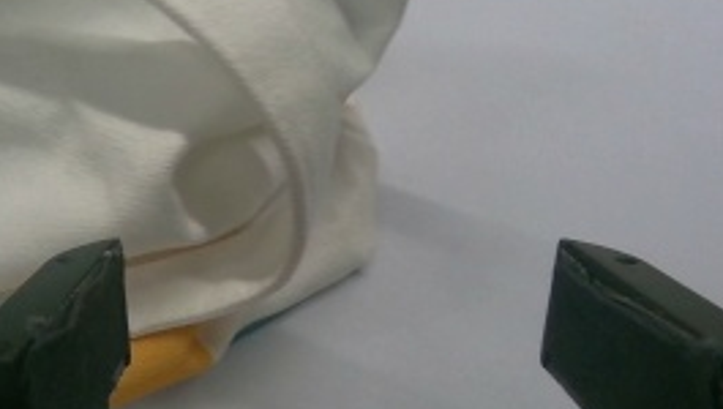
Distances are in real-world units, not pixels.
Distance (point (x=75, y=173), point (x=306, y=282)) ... 7.8 centimeters.
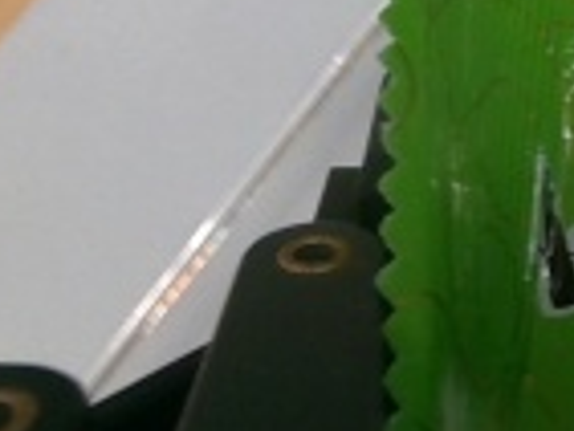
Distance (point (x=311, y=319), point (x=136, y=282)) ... 15.3 centimeters.
